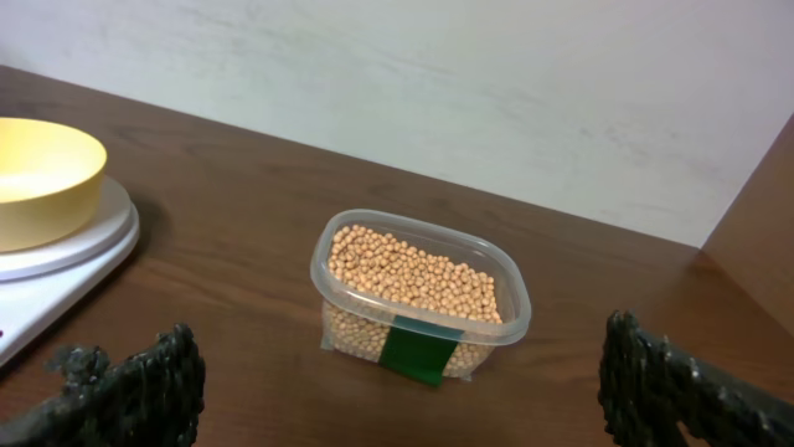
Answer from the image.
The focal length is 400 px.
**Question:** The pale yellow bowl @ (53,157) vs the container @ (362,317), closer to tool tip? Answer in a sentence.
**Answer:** It's the container.

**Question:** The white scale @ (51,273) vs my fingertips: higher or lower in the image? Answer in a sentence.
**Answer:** In the image, the white scale @ (51,273) appears higher than the fingertips.

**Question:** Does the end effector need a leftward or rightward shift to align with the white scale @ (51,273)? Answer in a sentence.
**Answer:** That's left.

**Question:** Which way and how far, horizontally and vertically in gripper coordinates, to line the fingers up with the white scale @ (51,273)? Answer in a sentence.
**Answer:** Move the gripper 9.0 in left and 2.8 in down.

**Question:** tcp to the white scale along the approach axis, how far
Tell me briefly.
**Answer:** 6.0 in.

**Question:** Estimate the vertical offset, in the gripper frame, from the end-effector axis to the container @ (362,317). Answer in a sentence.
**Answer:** The up/down offset of the container @ (362,317) from the tool axis, in the gripper's frame, is 3.5 in down.

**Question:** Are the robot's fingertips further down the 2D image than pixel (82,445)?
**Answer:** No.

